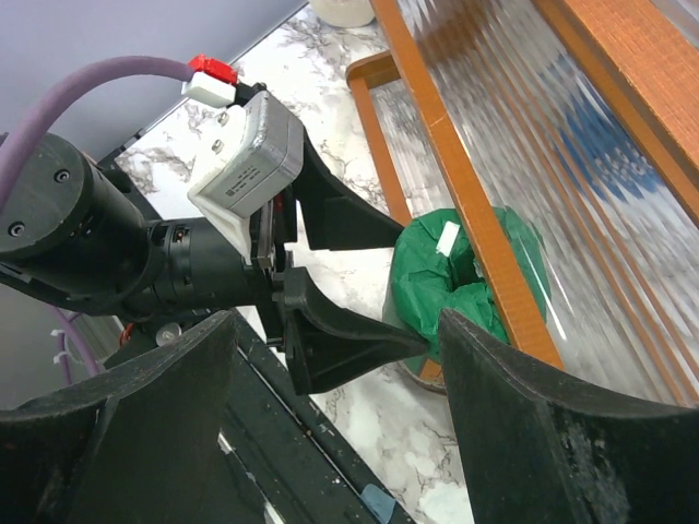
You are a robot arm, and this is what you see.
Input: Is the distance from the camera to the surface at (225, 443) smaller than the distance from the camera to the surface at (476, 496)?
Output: No.
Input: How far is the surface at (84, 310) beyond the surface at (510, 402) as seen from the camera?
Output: It's 15.5 centimeters deeper.
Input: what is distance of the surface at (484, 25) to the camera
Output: Around 57.0 centimeters.
